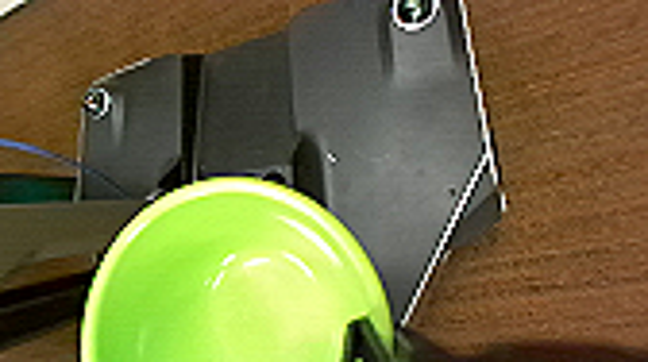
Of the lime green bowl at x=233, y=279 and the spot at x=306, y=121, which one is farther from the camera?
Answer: The spot at x=306, y=121.
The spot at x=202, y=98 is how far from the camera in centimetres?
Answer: 58.4 cm.
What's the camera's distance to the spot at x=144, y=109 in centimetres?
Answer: 57.7 cm.
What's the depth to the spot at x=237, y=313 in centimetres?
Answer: 16.7 cm.
